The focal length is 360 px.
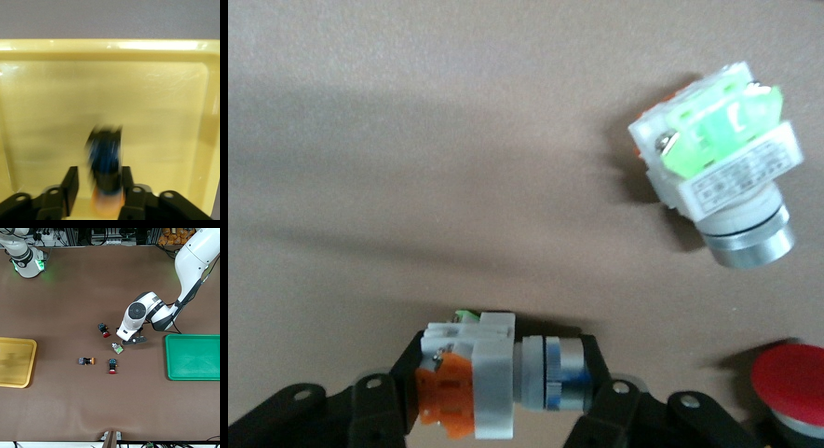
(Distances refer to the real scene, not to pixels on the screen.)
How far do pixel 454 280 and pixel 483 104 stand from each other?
0.069m

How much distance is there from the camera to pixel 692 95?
104 millimetres

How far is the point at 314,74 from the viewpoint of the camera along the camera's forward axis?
0.406 ft

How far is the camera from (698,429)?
9.4cm

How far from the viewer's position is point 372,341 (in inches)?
6.08

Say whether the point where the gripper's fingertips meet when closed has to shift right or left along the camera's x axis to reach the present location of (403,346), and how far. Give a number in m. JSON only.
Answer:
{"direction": "left", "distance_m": 0.044}

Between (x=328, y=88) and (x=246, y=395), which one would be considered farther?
(x=246, y=395)

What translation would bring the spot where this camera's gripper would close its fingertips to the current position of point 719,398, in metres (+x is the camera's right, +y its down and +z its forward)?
(0.098, 0.016, 0.001)

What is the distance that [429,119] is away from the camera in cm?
12.9

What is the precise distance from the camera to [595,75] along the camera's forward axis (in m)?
0.125

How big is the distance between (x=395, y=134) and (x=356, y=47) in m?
0.030

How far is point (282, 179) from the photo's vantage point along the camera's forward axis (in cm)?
13.4

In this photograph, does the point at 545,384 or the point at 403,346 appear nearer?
the point at 545,384

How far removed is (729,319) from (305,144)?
18.2cm

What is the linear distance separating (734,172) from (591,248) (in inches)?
2.28

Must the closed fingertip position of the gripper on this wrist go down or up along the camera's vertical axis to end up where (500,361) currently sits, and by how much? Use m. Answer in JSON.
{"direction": "up", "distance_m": 0.018}

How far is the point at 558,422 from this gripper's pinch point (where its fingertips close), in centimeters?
3.8

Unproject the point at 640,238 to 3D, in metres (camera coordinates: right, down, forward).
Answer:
(0.044, 0.004, 0.142)

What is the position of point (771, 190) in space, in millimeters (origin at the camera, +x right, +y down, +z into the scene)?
(74, -11, 109)

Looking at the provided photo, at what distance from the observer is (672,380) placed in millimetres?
162

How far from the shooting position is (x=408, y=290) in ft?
0.485

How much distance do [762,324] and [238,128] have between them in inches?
8.68

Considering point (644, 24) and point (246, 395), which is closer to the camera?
point (644, 24)

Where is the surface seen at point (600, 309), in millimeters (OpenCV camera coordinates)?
(30, 34, 151)

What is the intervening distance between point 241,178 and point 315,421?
0.304 feet
